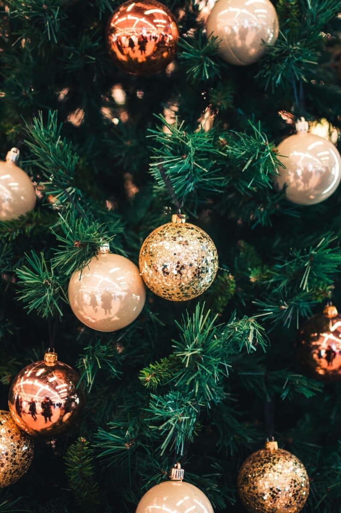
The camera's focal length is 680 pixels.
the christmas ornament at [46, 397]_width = 78 millimetres
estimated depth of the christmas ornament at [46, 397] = 709 millimetres
